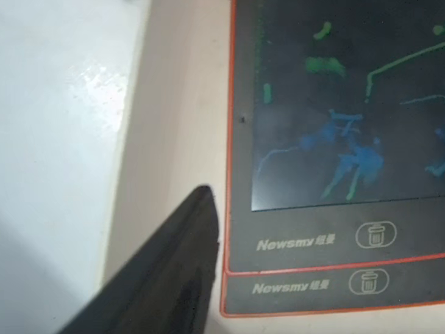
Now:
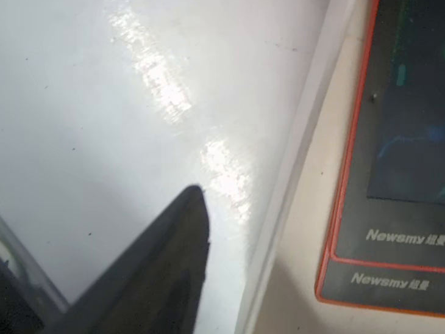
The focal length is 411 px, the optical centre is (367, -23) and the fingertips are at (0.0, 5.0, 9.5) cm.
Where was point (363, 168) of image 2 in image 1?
[244, 185]
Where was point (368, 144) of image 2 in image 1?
[246, 162]
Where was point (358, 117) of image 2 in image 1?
[232, 138]
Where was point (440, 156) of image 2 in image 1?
[316, 161]
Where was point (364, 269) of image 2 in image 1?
[262, 279]
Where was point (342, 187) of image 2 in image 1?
[227, 205]
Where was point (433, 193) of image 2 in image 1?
[315, 197]
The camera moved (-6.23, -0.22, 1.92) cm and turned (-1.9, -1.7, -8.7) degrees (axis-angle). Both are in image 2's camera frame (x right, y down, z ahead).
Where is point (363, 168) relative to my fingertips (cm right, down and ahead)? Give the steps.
In image 1: (244, 185)
Lens distortion: small
With the camera's turn undone = (244, 185) rotated by (1.9, 1.7, 8.7) degrees = (231, 147)
Disparity in x = 231 − 363 = -132 px
Pixels from centre = 231 − 367 = -136 px
Depth = (focal length × move right − pixels from centre × move ahead) ÷ disparity = (411 × (-6.23) − (-136) × 1.92) ÷ (-132) = (-2560.53 − (-261.12)) ÷ (-132) = -2299.41 ÷ (-132) = 17.4 cm
Right of the camera ≈ -0.2 cm
Down from the camera ≈ 7.6 cm
Offset = (right, down, depth) − fingertips = (-0.2, 7.6, 17.4) − (0.0, 5.0, 9.5) = (-0.2, 2.6, 7.9) cm
Between the fingers? no
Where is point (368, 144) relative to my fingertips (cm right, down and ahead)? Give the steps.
In image 1: (246, 162)
Lens distortion: small
With the camera's turn undone = (246, 162) rotated by (1.9, 1.7, 8.7) degrees = (236, 125)
Disparity in x = 236 − 368 = -132 px
Pixels from centre = 236 − 367 = -131 px
Depth = (focal length × move right − pixels from centre × move ahead) ÷ disparity = (411 × (-6.23) − (-131) × 1.92) ÷ (-132) = (-2560.53 − (-251.52)) ÷ (-132) = -2309.01 ÷ (-132) = 17.5 cm
Right of the camera ≈ 0.0 cm
Down from the camera ≈ 6.7 cm
Offset = (right, down, depth) − fingertips = (0.0, 6.7, 17.5) − (0.0, 5.0, 9.5) = (0.0, 1.7, 8.0) cm
Between the fingers? no
